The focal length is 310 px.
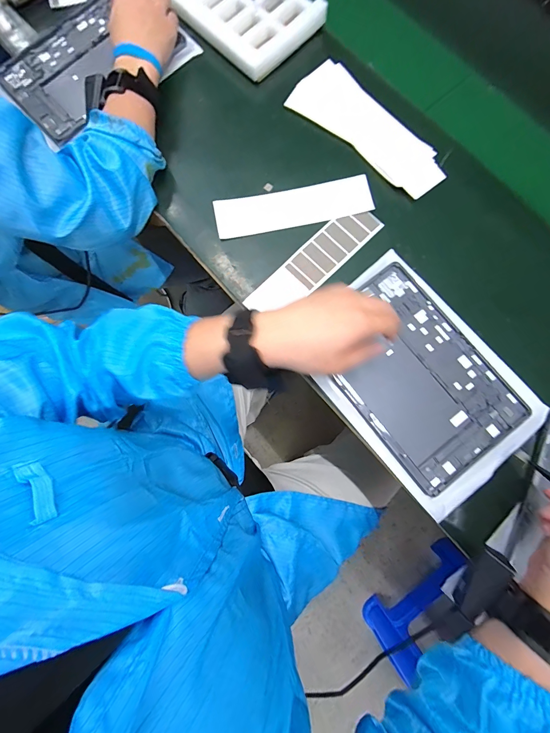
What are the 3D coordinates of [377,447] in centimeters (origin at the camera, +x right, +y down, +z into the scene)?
(13.4, 10.5, 40.7)

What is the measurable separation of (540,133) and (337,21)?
1.145 feet

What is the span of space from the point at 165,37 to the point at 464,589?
31.56 inches

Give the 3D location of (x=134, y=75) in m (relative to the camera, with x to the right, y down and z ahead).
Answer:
(-0.184, -0.382, 0.412)

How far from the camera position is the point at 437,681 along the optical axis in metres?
0.302

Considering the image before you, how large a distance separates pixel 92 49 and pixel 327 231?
0.477m

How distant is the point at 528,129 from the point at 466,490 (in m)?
0.538

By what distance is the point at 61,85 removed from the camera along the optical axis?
484mm

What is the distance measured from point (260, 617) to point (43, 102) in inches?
28.99

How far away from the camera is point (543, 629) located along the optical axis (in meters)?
0.281

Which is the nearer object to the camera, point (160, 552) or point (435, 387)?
point (160, 552)

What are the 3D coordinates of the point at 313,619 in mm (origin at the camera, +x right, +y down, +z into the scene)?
(123, 811, 1005)

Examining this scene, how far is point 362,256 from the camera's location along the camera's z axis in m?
0.430

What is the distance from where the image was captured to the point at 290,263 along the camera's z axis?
43.1cm

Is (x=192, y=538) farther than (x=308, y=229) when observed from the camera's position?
No

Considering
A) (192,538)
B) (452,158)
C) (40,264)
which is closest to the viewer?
(192,538)

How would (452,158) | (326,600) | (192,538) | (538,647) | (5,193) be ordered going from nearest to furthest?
1. (192,538)
2. (538,647)
3. (5,193)
4. (452,158)
5. (326,600)

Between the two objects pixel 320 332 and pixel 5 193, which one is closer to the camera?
pixel 320 332

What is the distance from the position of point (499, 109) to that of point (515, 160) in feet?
0.255

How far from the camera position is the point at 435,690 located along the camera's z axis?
29.7cm

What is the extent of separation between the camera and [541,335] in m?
0.410

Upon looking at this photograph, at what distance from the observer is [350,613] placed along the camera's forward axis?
1.024 metres

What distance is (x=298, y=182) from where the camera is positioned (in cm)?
45.0
